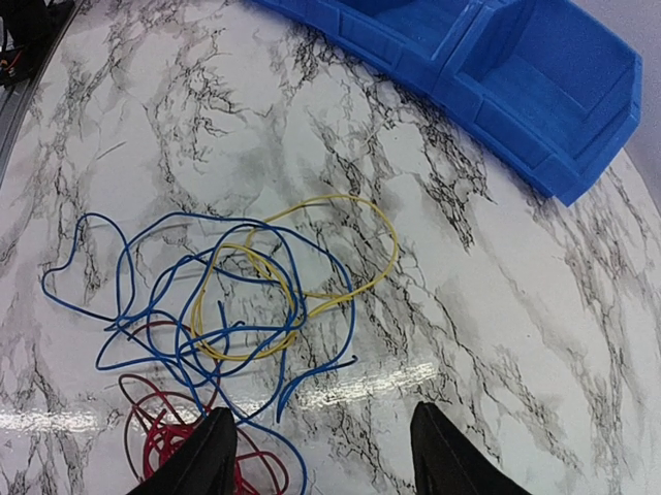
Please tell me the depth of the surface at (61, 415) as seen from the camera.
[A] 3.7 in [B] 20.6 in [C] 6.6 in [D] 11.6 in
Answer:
[C]
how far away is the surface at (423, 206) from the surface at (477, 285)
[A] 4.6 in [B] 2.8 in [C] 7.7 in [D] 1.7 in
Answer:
[B]
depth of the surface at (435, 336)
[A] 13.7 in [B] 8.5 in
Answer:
[B]
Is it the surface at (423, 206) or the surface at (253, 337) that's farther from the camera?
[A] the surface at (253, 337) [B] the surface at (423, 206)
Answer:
[B]
